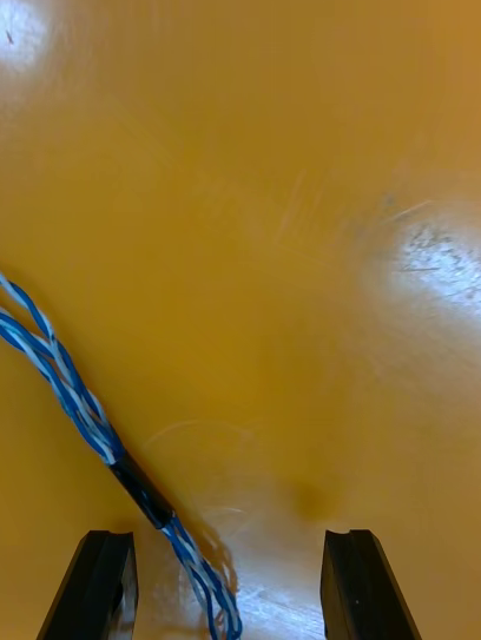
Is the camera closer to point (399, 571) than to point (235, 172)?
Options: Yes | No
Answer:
No
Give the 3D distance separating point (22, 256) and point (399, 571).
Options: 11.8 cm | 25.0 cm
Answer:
11.8 cm
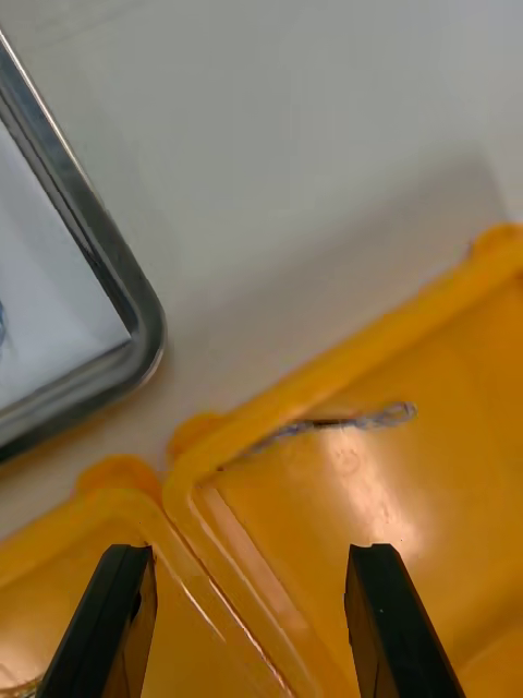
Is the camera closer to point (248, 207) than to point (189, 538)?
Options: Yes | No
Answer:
No
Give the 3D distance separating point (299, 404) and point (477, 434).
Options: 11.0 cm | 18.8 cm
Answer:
18.8 cm
